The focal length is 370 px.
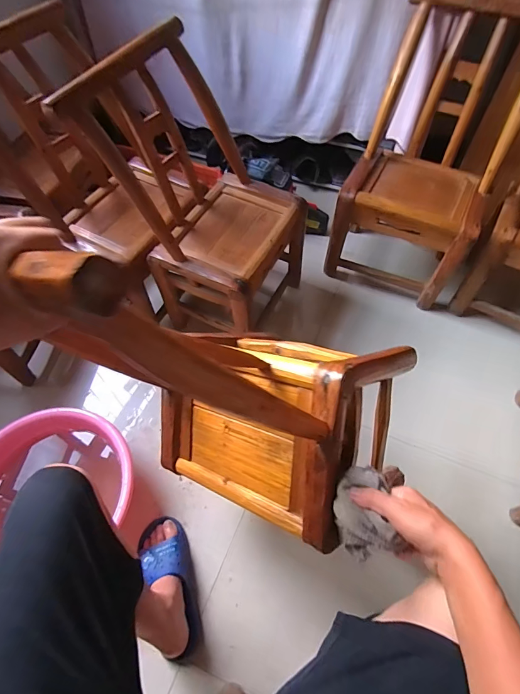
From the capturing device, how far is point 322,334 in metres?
1.157

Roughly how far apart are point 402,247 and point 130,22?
3.828 feet

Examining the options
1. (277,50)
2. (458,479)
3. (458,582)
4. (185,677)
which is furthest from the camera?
(277,50)

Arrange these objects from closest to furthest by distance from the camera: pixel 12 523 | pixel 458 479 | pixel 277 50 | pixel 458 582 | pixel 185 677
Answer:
1. pixel 458 582
2. pixel 12 523
3. pixel 185 677
4. pixel 458 479
5. pixel 277 50

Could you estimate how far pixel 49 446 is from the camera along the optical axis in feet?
6.370

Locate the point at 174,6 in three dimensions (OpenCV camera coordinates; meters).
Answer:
(-0.261, -1.037, 1.131)

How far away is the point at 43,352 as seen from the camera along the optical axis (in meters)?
1.047

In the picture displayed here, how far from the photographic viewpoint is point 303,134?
1303mm

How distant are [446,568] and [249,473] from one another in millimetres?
301

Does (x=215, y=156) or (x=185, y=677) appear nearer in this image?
(x=185, y=677)

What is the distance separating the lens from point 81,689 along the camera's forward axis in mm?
385

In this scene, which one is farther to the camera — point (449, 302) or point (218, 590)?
point (449, 302)

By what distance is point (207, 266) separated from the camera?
86.8 cm

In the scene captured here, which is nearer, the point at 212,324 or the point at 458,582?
the point at 458,582

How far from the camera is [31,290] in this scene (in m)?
0.249

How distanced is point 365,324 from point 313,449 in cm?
74.7

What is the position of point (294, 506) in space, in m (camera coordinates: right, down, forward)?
(0.051, 0.232, 0.539)

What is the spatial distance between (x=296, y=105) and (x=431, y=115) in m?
0.457

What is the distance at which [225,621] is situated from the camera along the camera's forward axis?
75.0 cm

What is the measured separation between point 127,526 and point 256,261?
69.5cm

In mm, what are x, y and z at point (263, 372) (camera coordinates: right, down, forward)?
(5, 38, 556)

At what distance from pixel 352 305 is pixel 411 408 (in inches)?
14.39

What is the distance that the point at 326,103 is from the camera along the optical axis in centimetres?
119.1
